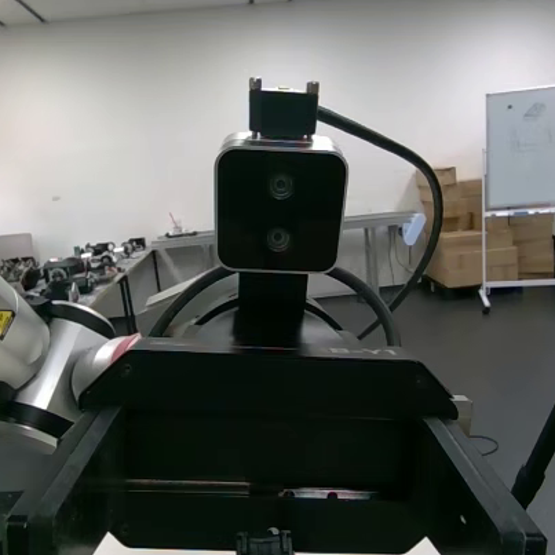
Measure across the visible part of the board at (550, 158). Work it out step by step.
Physical size: about 88.8 cm
Edge pixels: (550, 87), (550, 204)
Size in the image = 204 - 87 = 117 px
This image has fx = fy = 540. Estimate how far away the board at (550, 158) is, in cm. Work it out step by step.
Distance = focal length * physical size / size in the image = 540 * 88.8 / 117 = 409.8 cm
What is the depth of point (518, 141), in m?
4.252
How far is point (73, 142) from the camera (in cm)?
476.1
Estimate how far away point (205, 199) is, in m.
4.914
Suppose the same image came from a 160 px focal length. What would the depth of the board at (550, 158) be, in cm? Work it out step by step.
Distance = focal length * physical size / size in the image = 160 * 88.8 / 117 = 121.4 cm
